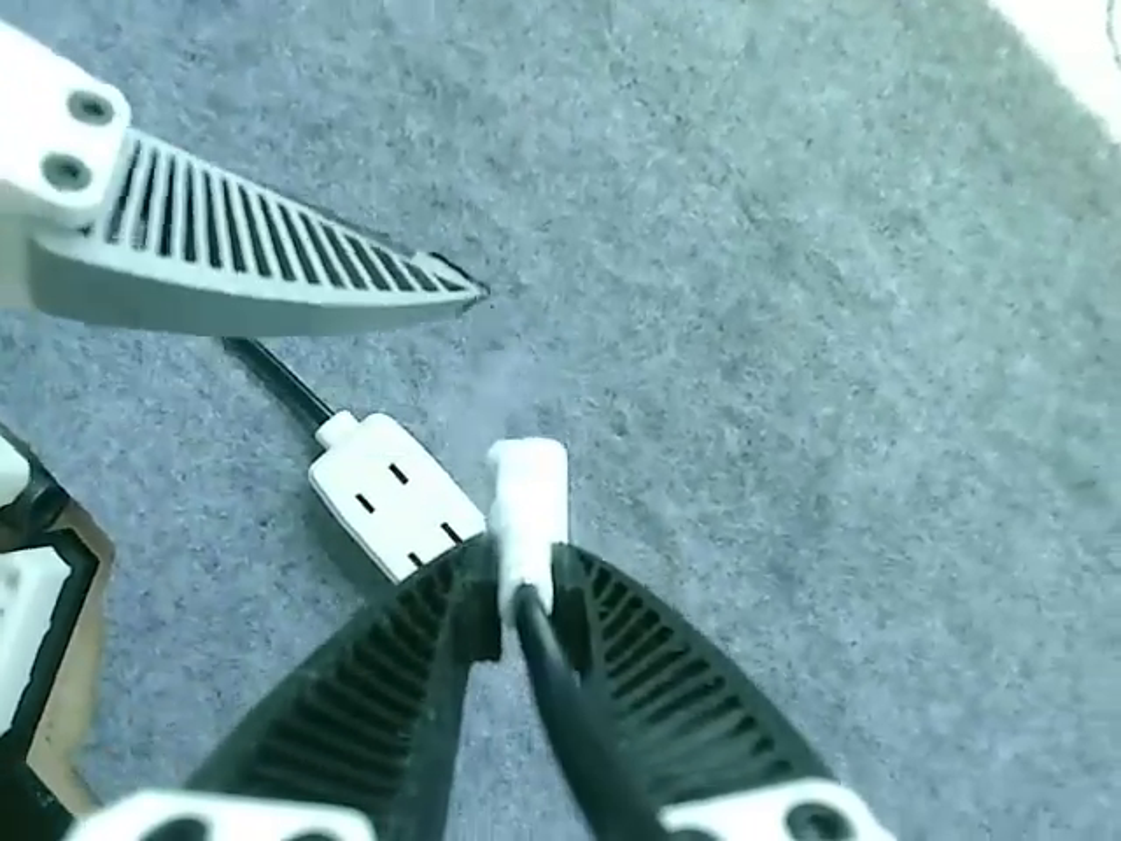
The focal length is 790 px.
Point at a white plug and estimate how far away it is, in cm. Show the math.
Pixel: (382, 486)
Edges: (345, 527), (429, 454)
Size in pixels = sqrt((429 - 345)^2 + (527 - 454)^2) = 111 px
Physical size: about 3.0 cm
Distance from the camera = focal length * physical size / size in pixels = 790 * 3.0 / 111 = 21.4 cm
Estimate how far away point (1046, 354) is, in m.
0.249
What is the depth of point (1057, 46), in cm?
25.9
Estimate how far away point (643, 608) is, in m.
0.110
